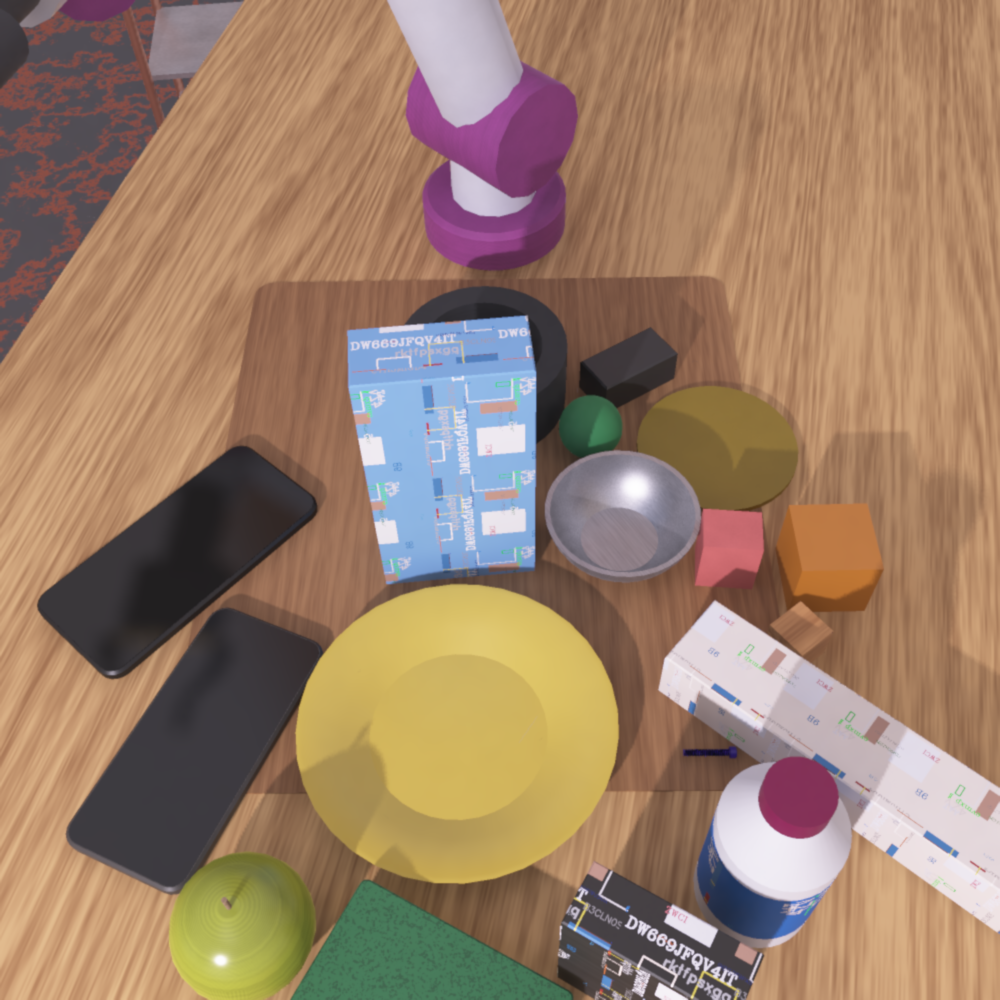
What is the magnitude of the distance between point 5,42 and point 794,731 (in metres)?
0.509

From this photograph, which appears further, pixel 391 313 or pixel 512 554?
pixel 391 313

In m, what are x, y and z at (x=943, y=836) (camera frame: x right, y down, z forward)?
(0.208, 0.157, 0.525)

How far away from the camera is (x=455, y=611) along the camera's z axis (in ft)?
2.072

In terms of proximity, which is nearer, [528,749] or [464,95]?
[528,749]

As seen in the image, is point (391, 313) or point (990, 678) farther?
point (391, 313)

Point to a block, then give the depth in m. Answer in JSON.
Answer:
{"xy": [629, 368], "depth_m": 0.721}

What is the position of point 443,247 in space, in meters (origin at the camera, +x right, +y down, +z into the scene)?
(-0.041, -0.183, 0.816)

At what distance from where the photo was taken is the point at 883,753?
1.806 ft

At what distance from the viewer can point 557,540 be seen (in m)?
0.637

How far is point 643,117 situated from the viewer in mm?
924

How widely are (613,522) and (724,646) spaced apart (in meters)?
0.120

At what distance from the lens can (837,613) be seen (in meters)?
0.643

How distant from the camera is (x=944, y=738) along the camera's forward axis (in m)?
0.596

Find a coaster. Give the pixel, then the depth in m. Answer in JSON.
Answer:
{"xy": [722, 446], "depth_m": 0.710}

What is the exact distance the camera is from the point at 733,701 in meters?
0.569

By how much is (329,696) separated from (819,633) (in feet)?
0.873

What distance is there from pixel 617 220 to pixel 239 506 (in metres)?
0.367

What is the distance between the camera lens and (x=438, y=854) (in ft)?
1.805
